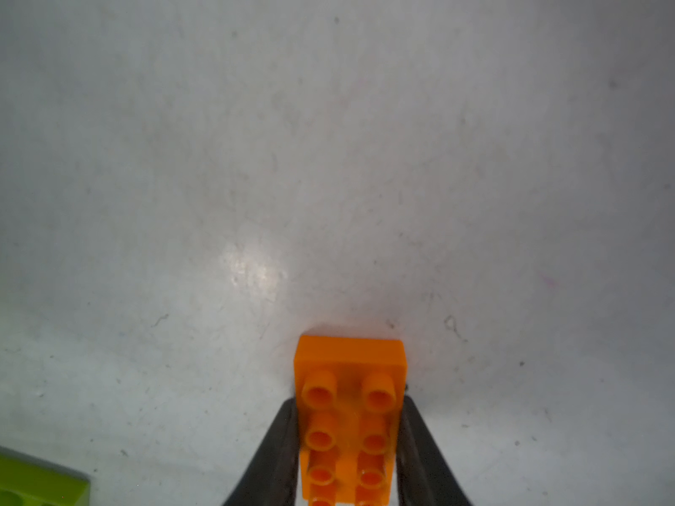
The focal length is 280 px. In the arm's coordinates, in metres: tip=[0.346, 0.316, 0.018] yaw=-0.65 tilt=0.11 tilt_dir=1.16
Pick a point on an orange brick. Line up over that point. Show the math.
Orange brick: pixel (350, 373)
Where the gripper would land: (352, 415)
Error right in the picture ≈ 0.000 m
Error up in the picture ≈ 0.024 m
Picture right, in the arm's axes = (cos(yaw), sin(yaw)) = (cos(-0.65), sin(-0.65)) = (0.796, -0.605)
Picture up, in the arm's axes = (-sin(yaw), cos(yaw)) = (0.605, 0.796)
Move = error right × picture right + error up × picture up = 0.000 × (0.796, -0.605) + 0.024 × (0.605, 0.796) = (0.015, 0.019) m
Goal = tip + move = (0.346, 0.316) + (0.015, 0.019) = (0.361, 0.335) m
Distance to move = √(0.015² + 0.019²) = 0.024 m
Already lined up (within 0.02 m)? 0.024 ≥ 0.02, so no
